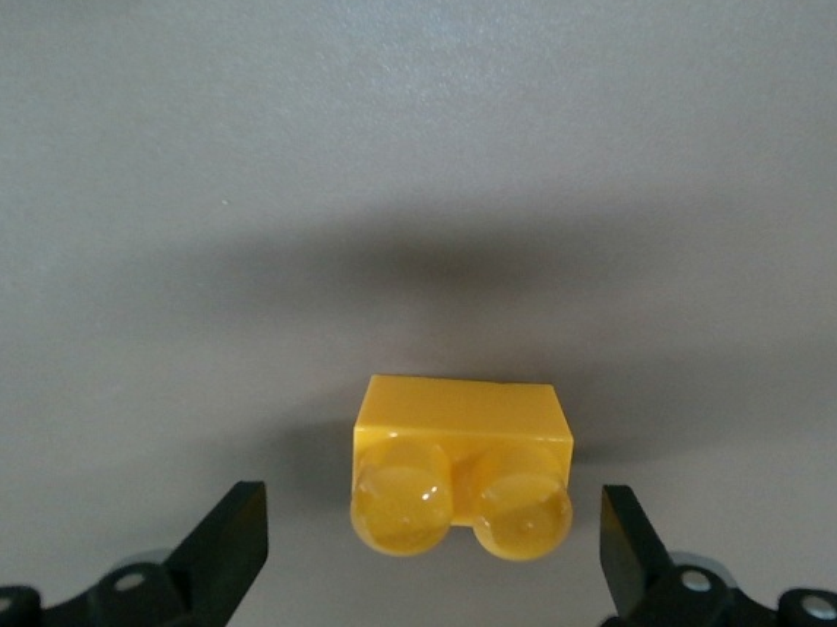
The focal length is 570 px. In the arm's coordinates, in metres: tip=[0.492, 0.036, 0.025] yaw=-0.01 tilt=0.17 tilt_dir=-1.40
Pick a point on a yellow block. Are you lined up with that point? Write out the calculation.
Yellow block: pixel (460, 464)
Where the gripper would land: (436, 496)
Offset right in the picture ≈ 0.007 m
Offset up in the picture ≈ 0.010 m
Picture right, in the arm's axes = (cos(yaw), sin(yaw)) = (cos(-0.01), sin(-0.01)) = (1.000, -0.010)
Picture up, in the arm's axes = (-sin(yaw), cos(yaw)) = (0.010, 1.000)
Move = offset right × picture right + offset up × picture up = 0.007 × (1.000, -0.010) + 0.010 × (0.010, 1.000) = (0.007, 0.010) m
Target = tip + move = (0.492, 0.036) + (0.007, 0.010) = (0.499, 0.046) m
Distance to move = √(0.007² + 0.010²) = 0.012 m
Lined up (within 0.02 m)? 0.012 < 0.02, so yes
